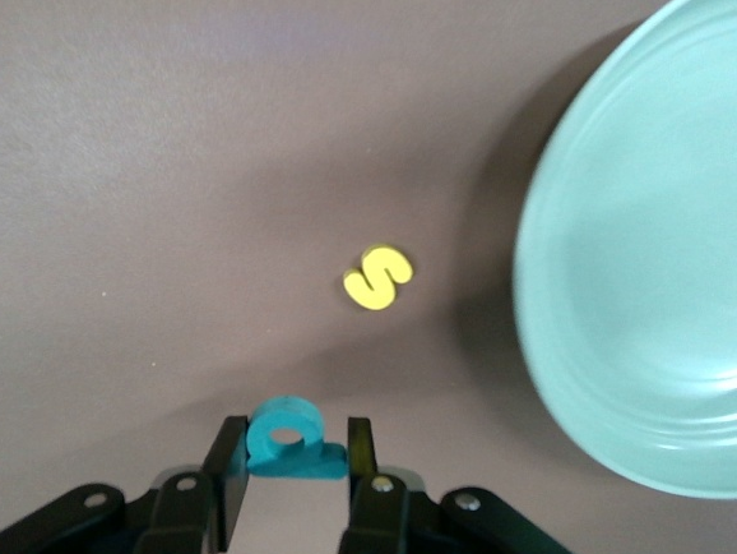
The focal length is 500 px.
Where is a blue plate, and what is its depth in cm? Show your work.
Position in the image: (625, 268)
Edges: (625, 41), (625, 475)
Size in pixels = 475 − 41 = 434 px
Physical size ≈ 15.8 cm
Distance from the camera = focal length × physical size ÷ size in pixels = 500 × 15.8 ÷ 434 = 18.2 cm
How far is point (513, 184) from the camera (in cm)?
18.7
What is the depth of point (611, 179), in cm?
18.2
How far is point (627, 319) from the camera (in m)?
0.197
